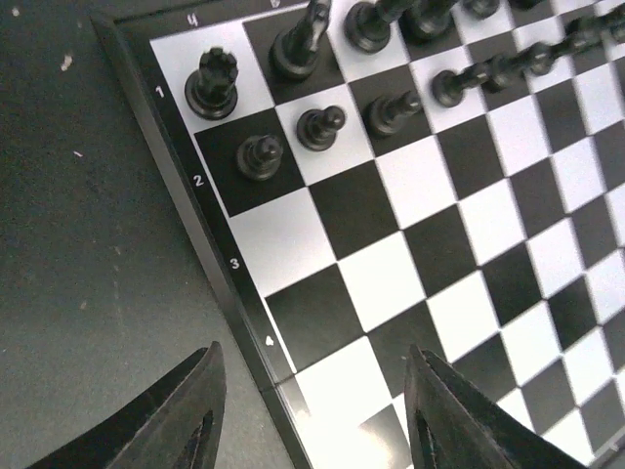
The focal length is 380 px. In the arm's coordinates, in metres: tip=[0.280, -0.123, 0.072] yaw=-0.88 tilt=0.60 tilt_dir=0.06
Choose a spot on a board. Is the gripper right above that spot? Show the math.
Board: at (463, 234)
Spot straight below the gripper: (267, 329)
Gap right in the image: about 0.089 m
Gap up in the image: about 0.035 m
Image right, in the arm's axes = (cos(yaw), sin(yaw)) = (cos(-0.88), sin(-0.88)) = (0.637, -0.771)
Image up, in the arm's axes = (-sin(yaw), cos(yaw)) = (0.771, 0.637)
Move = gap right * image right + gap up * image up = 0.089 * (0.637, -0.771) + 0.035 * (0.771, 0.637) = (0.084, -0.046) m
Target = tip + move = (0.280, -0.123) + (0.084, -0.046) = (0.364, -0.169) m
Length of the move = sqrt(0.084^2 + (-0.046)^2) = 0.096 m
Lined up (within 0.02 m)? 0.096 >= 0.02, so no
